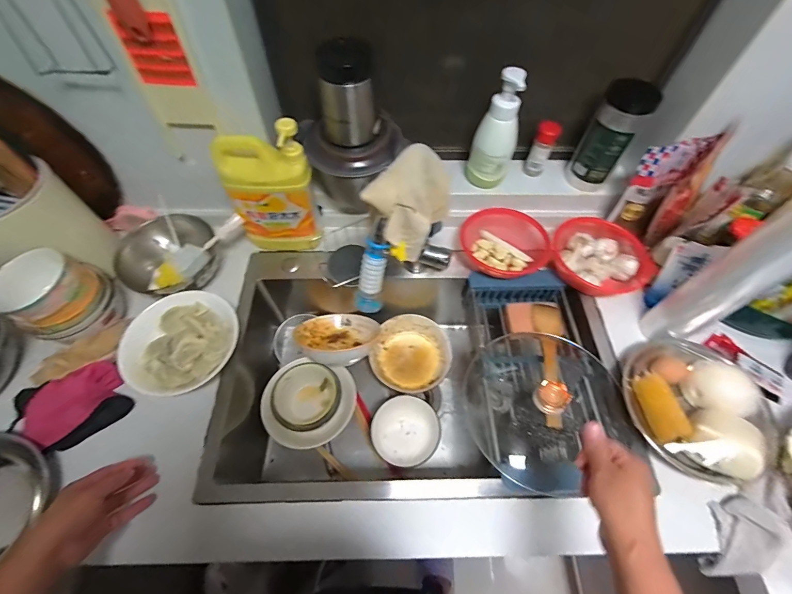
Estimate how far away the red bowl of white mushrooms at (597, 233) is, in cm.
70.1
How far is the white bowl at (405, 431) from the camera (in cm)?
70.3
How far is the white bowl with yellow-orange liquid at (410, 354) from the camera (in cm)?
79.3
